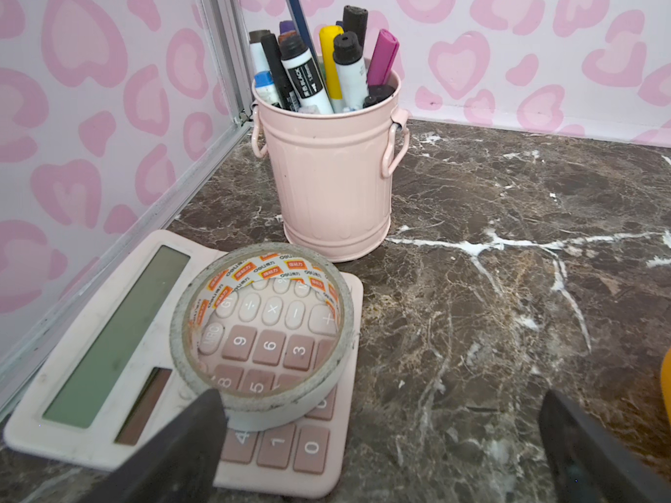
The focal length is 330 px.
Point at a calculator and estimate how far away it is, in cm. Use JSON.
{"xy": [259, 343], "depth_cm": 18.6}
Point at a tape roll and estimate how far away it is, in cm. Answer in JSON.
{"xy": [265, 410], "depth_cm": 14.3}
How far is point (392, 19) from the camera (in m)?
0.394
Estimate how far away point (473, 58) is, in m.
0.402
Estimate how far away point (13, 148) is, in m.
0.234
